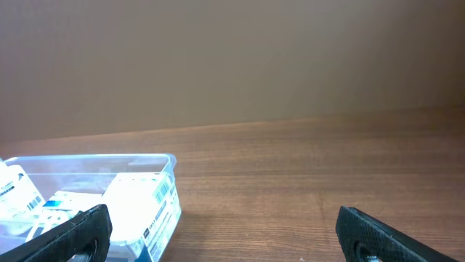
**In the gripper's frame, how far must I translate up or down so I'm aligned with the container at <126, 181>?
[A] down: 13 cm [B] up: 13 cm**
A

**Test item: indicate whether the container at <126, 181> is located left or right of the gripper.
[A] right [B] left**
B

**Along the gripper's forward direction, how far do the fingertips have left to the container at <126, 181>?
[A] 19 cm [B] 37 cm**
A

